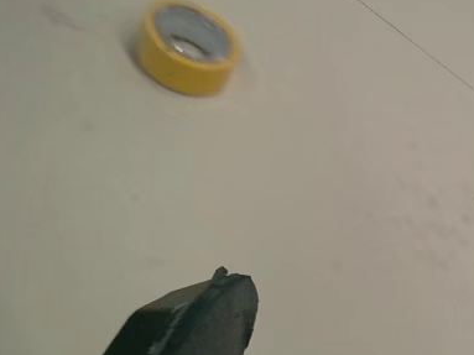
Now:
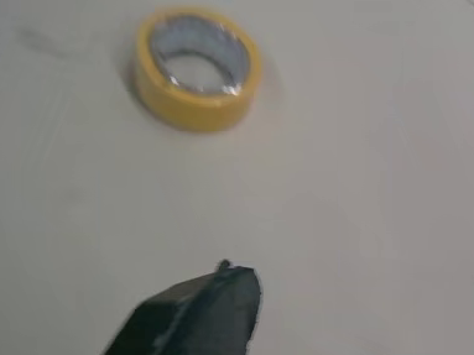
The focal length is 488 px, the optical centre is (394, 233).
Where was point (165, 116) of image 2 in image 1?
[162, 79]
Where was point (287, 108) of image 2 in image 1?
[258, 85]
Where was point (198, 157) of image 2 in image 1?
[189, 112]
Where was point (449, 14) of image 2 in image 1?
[382, 37]
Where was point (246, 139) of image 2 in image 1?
[226, 103]
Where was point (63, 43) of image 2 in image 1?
[78, 19]
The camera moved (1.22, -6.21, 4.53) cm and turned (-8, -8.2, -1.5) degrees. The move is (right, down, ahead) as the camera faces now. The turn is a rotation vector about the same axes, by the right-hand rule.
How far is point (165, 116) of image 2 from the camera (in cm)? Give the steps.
Same point in image 1: (162, 79)
Lens distortion: small
Corrected for the turn = (162, 79) rotated by (8, 8.2, 1.5) degrees = (238, 6)
Parallax in y = 6 - 116 = -110 px
Pixels from centre = 6 - 233 = -227 px
Depth = (focal length * move down - pixels from centre * move ahead) / parallax = (488 * (-6.21) - (-227) * 4.53) / (-110) = (-3030.48 - (-1028.31)) / (-110) = -2002.17 / (-110) = 18.2 cm
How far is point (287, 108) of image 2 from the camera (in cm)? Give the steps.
Same point in image 1: (258, 85)
Lens distortion: small
Corrected for the turn = (258, 85) rotated by (8, 8.2, 1.5) degrees = (331, 10)
Parallax in y = 10 - 108 = -98 px
Pixels from centre = 10 - 233 = -223 px
Depth = (focal length * move down - pixels from centre * move ahead) / parallax = (488 * (-6.21) - (-223) * 4.53) / (-98) = (-3030.48 - (-1010.19)) / (-98) = -2020.29 / (-98) = 20.6 cm
